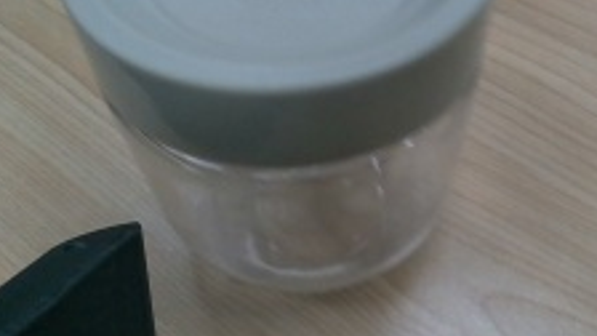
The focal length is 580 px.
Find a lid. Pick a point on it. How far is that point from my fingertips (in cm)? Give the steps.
Where the fingertips would meet: pixel (423, 244), depth ≈ 11.2 cm
Lid: pixel (278, 9), depth ≈ 10.3 cm
Forward = object depth - fingertip depth = 10.3 - 11.2 = -0.9 cm
Right of the fingertips ≈ -2.6 cm
Down from the fingertips ≈ -4.2 cm
Distance = √(forward² + right² + down²) = √((-0.9)² + (-2.6)² + (-4.2)²) = 5.0 cm
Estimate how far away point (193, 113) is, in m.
0.09
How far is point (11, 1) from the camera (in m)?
0.22
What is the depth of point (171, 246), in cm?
16.7
